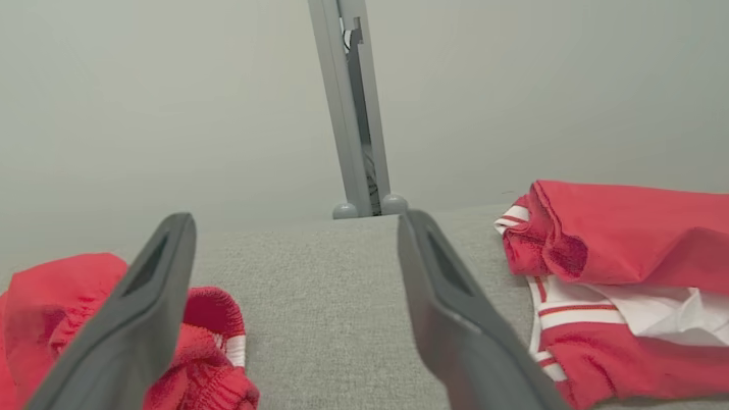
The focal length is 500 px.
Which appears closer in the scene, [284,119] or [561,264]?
[561,264]

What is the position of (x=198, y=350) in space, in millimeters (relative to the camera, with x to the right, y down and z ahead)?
(-70, 61, 205)

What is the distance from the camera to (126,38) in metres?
0.643

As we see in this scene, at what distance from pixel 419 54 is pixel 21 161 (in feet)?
2.074

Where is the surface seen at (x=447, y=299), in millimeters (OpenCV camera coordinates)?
(13, 15, 85)

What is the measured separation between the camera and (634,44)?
648 mm

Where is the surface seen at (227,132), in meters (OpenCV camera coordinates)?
(-0.198, -0.105, 0.703)

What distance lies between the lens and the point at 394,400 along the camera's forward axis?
0.254m

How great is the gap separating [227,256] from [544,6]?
19.07 inches

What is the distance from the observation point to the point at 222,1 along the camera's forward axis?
62.3cm

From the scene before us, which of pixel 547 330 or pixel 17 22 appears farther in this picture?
pixel 17 22

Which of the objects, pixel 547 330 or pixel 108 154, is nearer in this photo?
pixel 547 330

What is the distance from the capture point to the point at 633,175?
0.729 meters

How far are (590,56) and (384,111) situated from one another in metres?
0.259

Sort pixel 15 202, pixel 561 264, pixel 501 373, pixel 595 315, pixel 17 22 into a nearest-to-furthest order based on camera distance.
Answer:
pixel 501 373, pixel 595 315, pixel 561 264, pixel 17 22, pixel 15 202

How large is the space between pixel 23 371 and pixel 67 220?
653 mm

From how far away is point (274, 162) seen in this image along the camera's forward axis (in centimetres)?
72.4

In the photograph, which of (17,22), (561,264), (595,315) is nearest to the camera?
(595,315)

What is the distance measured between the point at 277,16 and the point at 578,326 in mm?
526

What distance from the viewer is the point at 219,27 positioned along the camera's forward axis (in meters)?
0.637

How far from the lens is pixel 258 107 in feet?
2.256

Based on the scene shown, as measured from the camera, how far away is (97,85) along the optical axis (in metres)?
0.673

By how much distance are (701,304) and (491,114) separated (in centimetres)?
47.3
